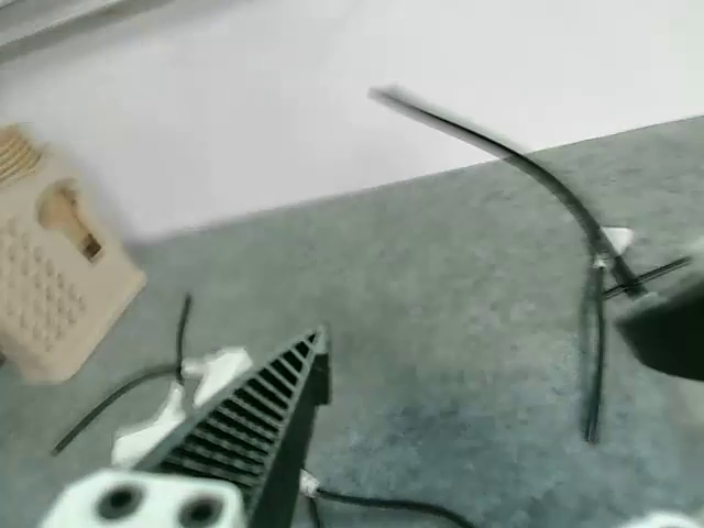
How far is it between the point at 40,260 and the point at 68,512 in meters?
0.43

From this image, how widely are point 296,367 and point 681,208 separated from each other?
36.4 cm

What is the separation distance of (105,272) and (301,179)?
218mm

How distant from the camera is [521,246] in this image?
1.272 feet

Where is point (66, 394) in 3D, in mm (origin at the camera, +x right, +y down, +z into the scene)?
(-246, 113, 431)

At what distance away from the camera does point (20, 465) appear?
0.38 meters

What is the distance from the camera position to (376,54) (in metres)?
0.44

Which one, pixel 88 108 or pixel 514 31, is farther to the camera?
pixel 88 108

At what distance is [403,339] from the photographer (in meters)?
0.35

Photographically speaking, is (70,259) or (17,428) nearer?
(17,428)

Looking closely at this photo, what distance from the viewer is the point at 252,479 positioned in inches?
3.26

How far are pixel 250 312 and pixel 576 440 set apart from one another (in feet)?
0.90

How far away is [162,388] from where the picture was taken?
1.302 feet

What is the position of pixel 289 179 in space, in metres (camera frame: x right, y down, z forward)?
(-0.066, -0.090, 0.529)

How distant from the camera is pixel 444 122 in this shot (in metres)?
0.48

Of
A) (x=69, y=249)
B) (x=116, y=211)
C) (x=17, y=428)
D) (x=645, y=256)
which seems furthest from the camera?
(x=116, y=211)

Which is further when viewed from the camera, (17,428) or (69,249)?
(69,249)

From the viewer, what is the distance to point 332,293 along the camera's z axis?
41.9 cm

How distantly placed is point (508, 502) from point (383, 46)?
0.36m

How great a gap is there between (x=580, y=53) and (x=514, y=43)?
0.06 meters

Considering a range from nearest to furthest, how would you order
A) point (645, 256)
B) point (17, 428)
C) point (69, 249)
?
point (645, 256)
point (17, 428)
point (69, 249)

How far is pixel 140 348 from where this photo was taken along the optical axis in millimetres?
448

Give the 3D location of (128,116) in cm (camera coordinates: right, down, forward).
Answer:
(-22.2, -14.7, 49.5)
